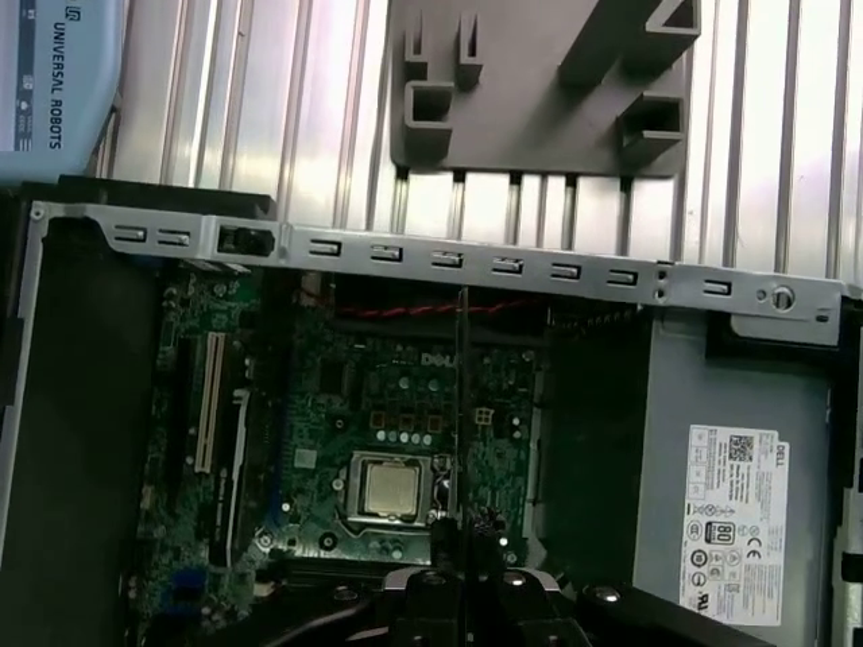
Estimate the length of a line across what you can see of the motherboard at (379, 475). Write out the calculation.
Physical size ≈ 24.9 cm
Edge pixels: (149, 448), (531, 494)
Apparent size = sqrt((531 - 149)^2 + (494 - 448)^2) = 385 px
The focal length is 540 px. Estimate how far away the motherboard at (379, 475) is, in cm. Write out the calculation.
Distance = focal length * physical size / apparent size = 540 * 24.9 / 385 = 34.9 cm
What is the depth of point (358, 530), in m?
0.340
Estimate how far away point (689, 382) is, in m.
0.214
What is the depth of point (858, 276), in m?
0.384
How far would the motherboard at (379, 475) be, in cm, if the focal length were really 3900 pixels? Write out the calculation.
Distance = focal length * physical size / apparent size = 3900 * 24.9 / 385 = 252.2 cm
